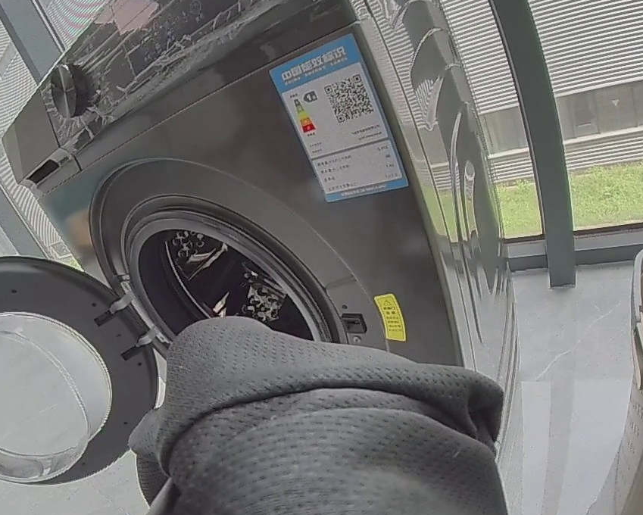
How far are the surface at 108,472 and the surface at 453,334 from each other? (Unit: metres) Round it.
1.03
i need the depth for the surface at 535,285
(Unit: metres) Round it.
1.00
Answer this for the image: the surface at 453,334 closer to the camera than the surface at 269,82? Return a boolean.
False
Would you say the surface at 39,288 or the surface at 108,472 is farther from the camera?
surface at 108,472
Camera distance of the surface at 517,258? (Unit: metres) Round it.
1.04
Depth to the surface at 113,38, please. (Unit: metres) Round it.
0.29
